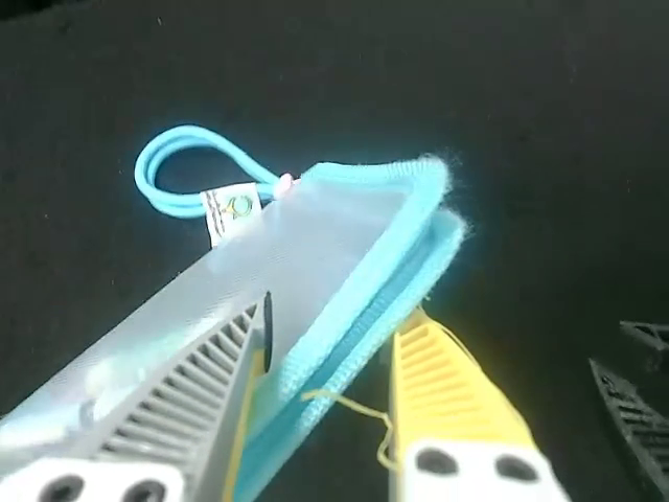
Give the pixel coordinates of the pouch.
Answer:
[315, 231]

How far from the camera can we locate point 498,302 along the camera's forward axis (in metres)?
0.253

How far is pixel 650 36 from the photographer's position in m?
0.345

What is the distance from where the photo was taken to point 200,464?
7.7 centimetres

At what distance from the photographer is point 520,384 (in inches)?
9.21

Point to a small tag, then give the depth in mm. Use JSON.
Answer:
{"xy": [232, 209], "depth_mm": 257}

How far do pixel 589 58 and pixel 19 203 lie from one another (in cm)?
38.3

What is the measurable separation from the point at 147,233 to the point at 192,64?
13.2 centimetres

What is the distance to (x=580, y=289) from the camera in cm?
25.7

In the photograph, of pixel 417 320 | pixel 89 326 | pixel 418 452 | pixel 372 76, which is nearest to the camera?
pixel 418 452

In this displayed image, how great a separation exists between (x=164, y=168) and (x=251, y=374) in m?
0.212

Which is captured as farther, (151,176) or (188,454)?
(151,176)

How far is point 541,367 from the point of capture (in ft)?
0.781

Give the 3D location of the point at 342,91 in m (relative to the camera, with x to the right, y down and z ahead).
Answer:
(0.013, -0.103, 0.318)

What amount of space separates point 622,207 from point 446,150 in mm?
107

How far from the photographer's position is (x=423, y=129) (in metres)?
0.305

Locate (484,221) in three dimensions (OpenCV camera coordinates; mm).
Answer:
(94, -14, 276)

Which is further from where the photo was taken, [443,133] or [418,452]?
[443,133]

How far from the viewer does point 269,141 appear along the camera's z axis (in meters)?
0.299
